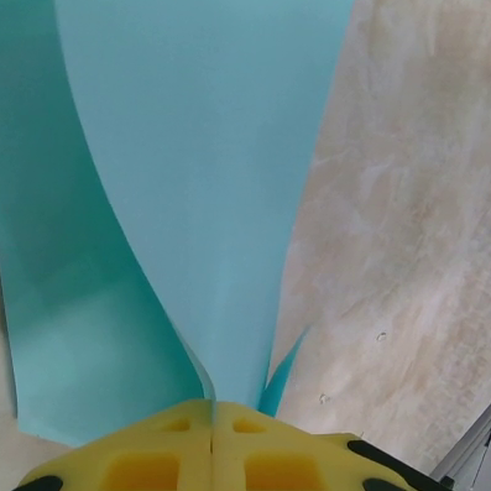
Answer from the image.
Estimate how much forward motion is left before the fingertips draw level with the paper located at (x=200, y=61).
2 inches

